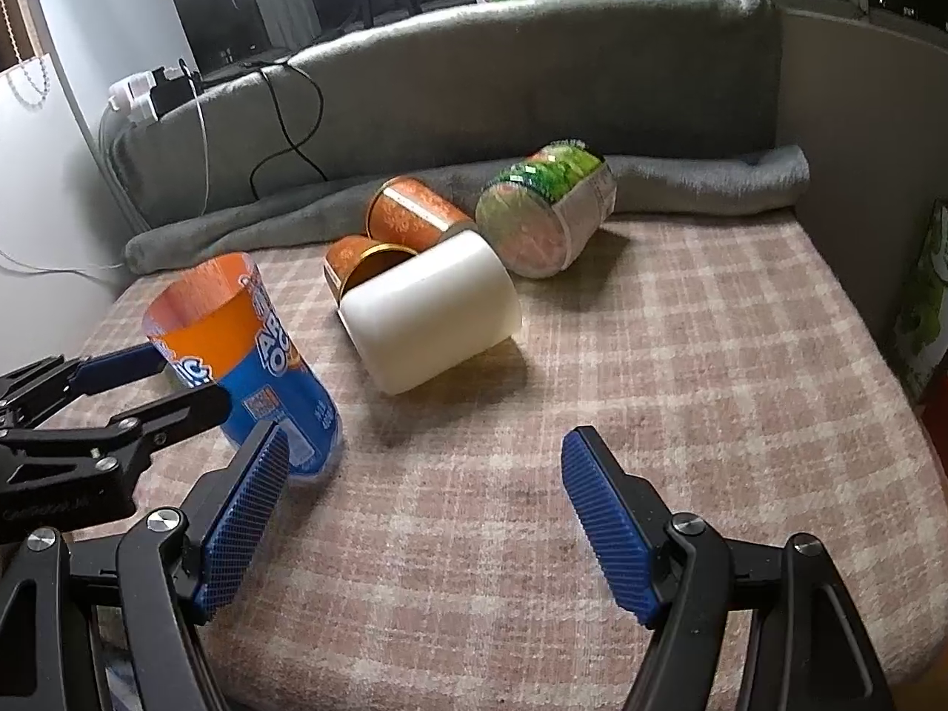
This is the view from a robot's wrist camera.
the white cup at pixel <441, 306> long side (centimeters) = 9.5
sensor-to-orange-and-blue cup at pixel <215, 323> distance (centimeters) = 18.0
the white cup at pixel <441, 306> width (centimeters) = 6.8
